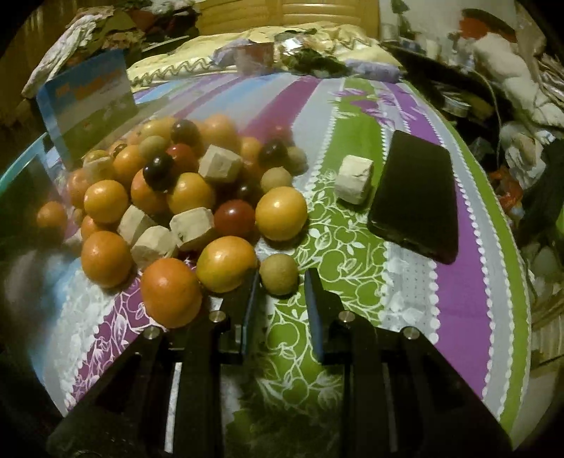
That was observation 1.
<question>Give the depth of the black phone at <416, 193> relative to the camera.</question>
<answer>Around 0.153 m</answer>
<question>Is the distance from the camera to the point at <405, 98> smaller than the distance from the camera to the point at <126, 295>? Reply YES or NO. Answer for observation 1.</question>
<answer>NO</answer>
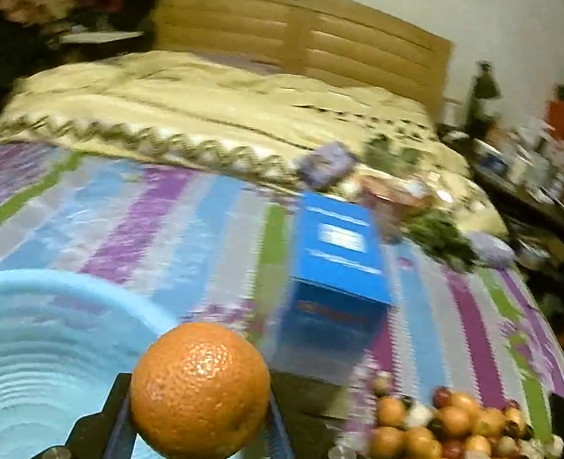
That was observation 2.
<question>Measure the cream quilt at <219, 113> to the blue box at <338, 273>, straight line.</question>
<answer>Around 0.820 m</answer>
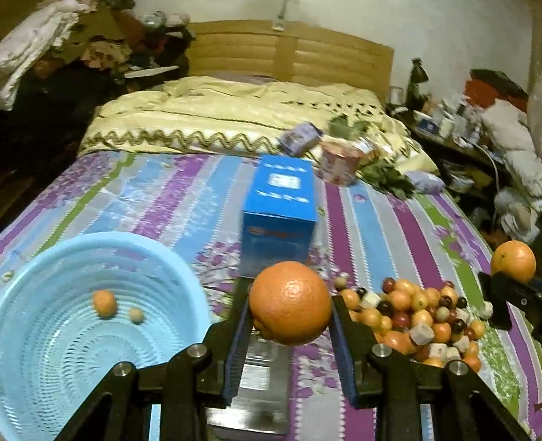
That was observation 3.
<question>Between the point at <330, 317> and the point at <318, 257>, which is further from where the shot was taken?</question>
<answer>The point at <318, 257></answer>
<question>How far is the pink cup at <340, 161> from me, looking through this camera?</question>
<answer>Around 0.708 m</answer>
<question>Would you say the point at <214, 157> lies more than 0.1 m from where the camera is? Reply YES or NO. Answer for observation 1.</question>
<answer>YES</answer>
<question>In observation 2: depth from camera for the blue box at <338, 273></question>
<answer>Around 0.297 m</answer>
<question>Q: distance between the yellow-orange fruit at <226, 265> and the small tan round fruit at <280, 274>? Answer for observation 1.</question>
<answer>Around 0.032 m</answer>
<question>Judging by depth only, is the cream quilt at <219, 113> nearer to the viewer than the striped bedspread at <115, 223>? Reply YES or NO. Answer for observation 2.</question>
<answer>NO</answer>
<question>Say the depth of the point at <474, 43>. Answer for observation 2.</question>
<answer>Around 1.608 m</answer>
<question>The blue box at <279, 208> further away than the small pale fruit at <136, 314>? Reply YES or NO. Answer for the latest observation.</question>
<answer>NO</answer>
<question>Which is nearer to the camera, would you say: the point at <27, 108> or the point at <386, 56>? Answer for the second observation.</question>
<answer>The point at <27, 108></answer>
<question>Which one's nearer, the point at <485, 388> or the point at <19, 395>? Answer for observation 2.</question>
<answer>The point at <19, 395></answer>
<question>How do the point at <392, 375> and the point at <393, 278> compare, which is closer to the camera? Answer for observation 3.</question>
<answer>The point at <392, 375></answer>
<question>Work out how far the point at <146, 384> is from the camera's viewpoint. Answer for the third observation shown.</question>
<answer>Around 0.064 m</answer>
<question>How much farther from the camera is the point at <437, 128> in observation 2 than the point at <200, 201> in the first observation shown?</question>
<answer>1.595 m</answer>
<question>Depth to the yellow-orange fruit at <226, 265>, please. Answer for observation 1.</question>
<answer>Around 0.121 m</answer>
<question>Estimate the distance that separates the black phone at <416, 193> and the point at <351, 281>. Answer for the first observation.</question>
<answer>Around 0.098 m</answer>
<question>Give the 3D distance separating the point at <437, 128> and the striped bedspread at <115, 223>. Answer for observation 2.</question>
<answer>Around 1.644 m</answer>
